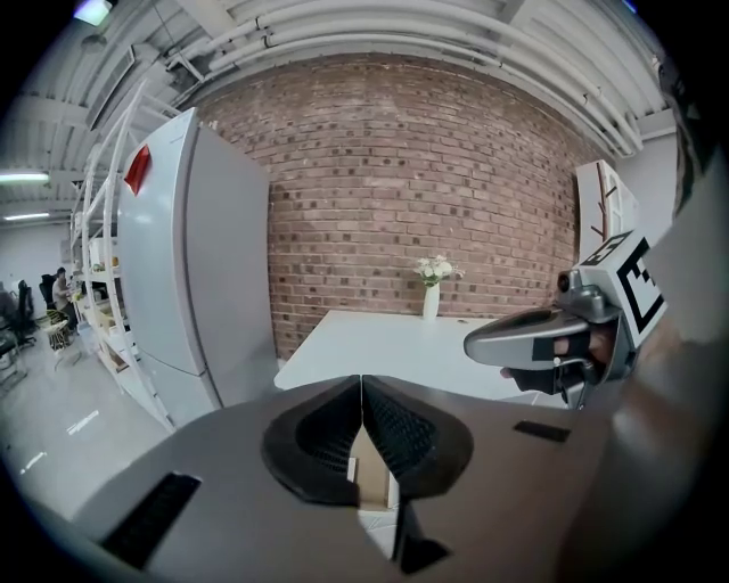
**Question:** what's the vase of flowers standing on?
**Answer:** It's standing on a plain white tabletop.

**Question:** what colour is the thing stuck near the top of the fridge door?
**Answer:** red

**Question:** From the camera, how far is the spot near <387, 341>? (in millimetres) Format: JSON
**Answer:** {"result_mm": 664}

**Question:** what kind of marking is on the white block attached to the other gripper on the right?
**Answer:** It has a bold black-and-white square pattern, like a fiducial marker.

